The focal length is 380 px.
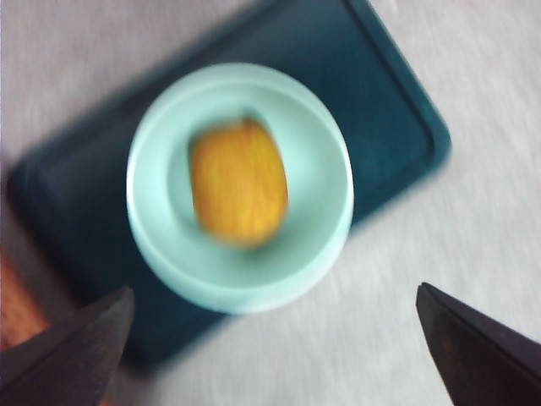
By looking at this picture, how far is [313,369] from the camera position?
27.1 centimetres

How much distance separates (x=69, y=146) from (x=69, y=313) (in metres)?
0.110

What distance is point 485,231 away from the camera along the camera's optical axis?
281 mm

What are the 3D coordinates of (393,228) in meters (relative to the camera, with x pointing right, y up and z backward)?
(0.084, -0.018, -0.277)

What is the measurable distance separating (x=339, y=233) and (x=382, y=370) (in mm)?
114

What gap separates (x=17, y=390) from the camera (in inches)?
2.95

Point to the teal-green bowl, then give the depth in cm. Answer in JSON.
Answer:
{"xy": [313, 169], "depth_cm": 24.9}

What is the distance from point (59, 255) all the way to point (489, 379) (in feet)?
0.828

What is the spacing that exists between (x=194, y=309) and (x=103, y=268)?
0.216 feet

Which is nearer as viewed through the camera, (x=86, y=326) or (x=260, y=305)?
(x=86, y=326)

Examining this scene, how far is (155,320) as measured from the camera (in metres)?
0.259

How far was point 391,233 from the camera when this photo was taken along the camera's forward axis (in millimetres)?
277

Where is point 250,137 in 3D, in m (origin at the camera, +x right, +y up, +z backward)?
(-0.016, 0.040, -0.231)

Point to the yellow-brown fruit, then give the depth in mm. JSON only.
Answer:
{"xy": [238, 181], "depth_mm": 223}

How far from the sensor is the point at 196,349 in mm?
265

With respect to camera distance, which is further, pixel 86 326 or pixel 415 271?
pixel 415 271

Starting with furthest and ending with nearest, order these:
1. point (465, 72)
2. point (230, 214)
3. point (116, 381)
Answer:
point (465, 72) > point (116, 381) > point (230, 214)

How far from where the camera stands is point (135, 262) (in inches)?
10.18

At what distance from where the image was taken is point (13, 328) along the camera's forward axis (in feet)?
0.658
